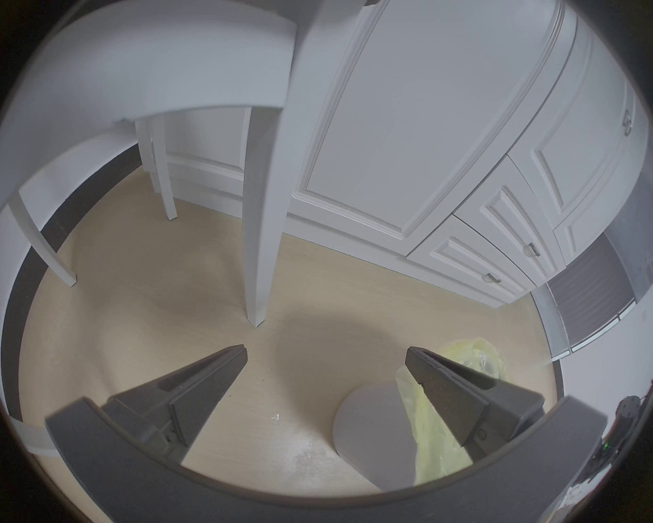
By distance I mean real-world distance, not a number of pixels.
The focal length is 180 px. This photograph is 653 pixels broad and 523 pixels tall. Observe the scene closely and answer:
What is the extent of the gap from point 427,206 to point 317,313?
0.348 metres

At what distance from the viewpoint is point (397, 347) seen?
0.408 meters

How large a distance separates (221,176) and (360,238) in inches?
14.95

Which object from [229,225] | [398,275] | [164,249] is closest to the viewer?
[164,249]

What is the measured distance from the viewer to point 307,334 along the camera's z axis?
0.356 metres

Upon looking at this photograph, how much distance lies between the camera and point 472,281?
543mm

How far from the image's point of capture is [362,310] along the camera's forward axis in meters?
0.438

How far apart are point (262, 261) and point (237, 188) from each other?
1.004ft

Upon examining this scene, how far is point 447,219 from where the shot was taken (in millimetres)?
370

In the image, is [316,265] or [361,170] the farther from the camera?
[316,265]

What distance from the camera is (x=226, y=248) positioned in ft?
1.299

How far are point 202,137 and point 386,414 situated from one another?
0.698 metres

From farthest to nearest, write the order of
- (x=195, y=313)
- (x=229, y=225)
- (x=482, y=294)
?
(x=482, y=294) > (x=229, y=225) > (x=195, y=313)

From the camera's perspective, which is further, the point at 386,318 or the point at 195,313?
the point at 386,318

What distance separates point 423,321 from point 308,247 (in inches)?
16.54

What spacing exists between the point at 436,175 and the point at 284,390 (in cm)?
50.6

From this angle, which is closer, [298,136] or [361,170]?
[298,136]

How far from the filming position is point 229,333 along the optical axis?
0.977 ft

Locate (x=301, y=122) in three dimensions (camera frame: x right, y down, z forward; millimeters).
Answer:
(-13, -74, 77)

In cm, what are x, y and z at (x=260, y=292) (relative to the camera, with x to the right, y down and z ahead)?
(-8.5, 3.9, 21.6)

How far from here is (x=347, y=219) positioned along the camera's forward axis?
1.362ft

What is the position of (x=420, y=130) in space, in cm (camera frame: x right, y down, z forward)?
(16.2, -22.7, 23.8)

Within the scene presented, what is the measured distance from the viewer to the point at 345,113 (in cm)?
23.8
